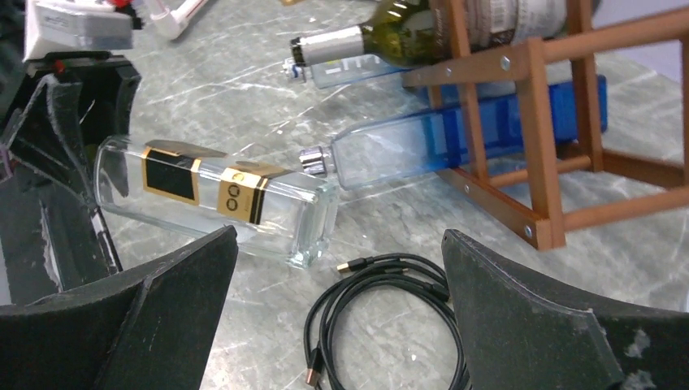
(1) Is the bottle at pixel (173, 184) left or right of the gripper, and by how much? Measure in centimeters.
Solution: 13cm left
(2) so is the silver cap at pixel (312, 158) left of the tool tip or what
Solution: Yes
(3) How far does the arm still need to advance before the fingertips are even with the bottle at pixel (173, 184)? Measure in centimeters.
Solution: 10cm
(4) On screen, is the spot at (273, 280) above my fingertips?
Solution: No
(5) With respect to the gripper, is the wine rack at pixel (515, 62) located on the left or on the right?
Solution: Right
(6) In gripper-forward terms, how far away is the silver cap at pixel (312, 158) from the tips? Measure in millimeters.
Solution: 177mm
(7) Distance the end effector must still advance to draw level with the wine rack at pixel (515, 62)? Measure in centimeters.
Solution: 10cm
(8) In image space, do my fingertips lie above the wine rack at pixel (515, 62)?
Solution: No
